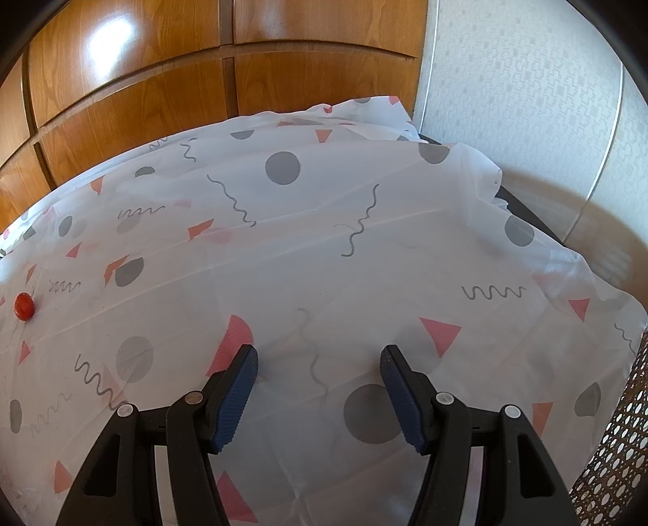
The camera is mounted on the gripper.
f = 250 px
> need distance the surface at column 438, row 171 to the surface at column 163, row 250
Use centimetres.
~24.4 cm
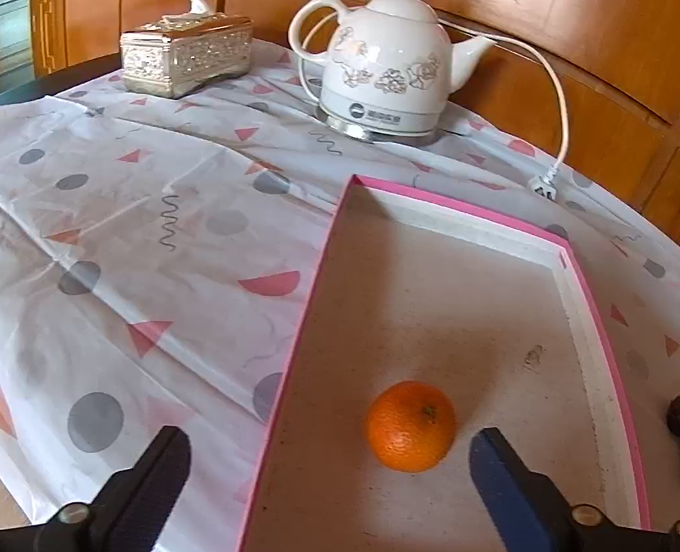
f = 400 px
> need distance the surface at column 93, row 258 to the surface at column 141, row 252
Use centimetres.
~3.3 cm
